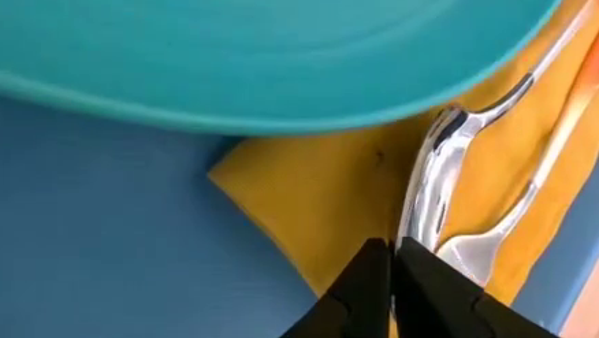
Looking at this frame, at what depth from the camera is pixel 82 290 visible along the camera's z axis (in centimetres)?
9.5

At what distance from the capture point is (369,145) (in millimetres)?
117

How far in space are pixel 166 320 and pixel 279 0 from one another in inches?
3.04

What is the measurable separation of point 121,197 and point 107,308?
0.024 m

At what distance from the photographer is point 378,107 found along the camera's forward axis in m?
0.086

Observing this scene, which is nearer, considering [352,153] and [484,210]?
[352,153]

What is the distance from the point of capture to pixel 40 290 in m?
0.091

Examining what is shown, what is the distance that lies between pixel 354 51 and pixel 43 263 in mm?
79

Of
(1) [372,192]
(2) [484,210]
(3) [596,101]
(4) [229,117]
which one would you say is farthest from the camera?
(3) [596,101]

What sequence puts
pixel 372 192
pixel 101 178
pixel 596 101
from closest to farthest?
pixel 101 178 → pixel 372 192 → pixel 596 101

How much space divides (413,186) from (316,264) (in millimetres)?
36

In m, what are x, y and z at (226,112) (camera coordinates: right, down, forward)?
(-0.011, -0.009, 0.071)

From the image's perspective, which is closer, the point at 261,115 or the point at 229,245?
the point at 261,115

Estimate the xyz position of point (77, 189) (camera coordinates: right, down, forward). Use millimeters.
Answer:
(-44, 4, 93)

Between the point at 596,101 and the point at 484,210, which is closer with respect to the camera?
the point at 484,210

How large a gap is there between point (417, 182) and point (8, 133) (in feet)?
0.308

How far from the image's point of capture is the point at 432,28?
0.374ft

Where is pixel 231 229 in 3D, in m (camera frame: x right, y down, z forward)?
(-0.016, 0.015, 0.111)

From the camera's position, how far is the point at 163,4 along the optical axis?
0.293 ft

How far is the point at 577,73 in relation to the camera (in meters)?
0.175

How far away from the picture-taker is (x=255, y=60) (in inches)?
3.63

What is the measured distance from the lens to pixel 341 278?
80 millimetres

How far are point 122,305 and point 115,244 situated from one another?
0.014 metres
